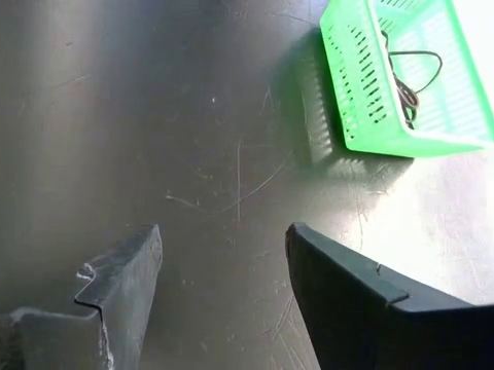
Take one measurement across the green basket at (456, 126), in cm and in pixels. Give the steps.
Real size ≈ 11.4 cm
Opposite edges: (335, 89), (473, 60)
Apparent size = √((473 − 335)² + (89 − 60)²) = 141 px
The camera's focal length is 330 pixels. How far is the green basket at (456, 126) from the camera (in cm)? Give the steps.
Distance from the camera = focal length × real size ÷ apparent size = 330 × 11.4 ÷ 141 = 26.7 cm
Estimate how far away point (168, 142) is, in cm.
20.4
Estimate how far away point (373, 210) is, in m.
0.255
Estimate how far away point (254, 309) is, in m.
0.195
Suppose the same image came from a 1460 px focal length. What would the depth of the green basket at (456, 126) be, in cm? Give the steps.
Distance from the camera = focal length × real size ÷ apparent size = 1460 × 11.4 ÷ 141 = 118.0 cm
